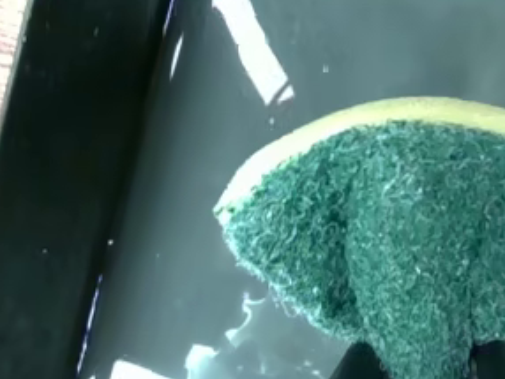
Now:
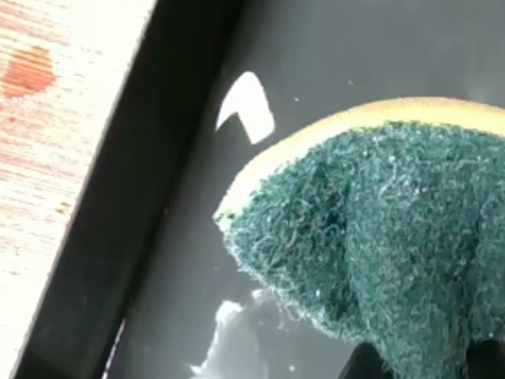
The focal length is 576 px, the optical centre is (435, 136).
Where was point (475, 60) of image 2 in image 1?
[480, 28]
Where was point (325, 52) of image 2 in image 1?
[288, 31]
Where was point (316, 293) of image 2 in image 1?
moved
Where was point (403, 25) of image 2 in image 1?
out of view
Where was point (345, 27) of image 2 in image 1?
out of view
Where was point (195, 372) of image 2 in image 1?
out of view
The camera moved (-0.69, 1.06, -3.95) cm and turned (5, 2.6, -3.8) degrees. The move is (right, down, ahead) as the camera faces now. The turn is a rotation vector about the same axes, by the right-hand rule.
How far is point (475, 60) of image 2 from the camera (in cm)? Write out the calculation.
In image 1: (480, 28)
Lens distortion: small
Corrected for the turn = (480, 28) rotated by (-5, -2.6, 3.8) degrees = (459, 82)
Shift in y = 82 − 60 = 22 px
Pixels from centre = 82 − 136 = -54 px
Depth = (focal length × move down − pixels from centre × move ahead) / shift = (576 × 1.06 − (-54) × (-3.95)) / 22 = (610.56 − 213.3) / 22 = 397.26 / 22 = 18.1 cm
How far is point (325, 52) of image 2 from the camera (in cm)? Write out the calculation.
In image 1: (288, 31)
Lens distortion: small
Corrected for the turn = (288, 31) rotated by (-5, -2.6, 3.8) degrees = (268, 71)
Shift in x = 268 − 325 = -57 px
Pixels from centre = 268 − 435 = -167 px
Depth = (focal length × move right − pixels from centre × move ahead) / shift = (576 × (-0.69) − (-167) × (-3.95)) / (-57) = (-397.44 − 659.65) / (-57) = -1057.09 / (-57) = 18.5 cm
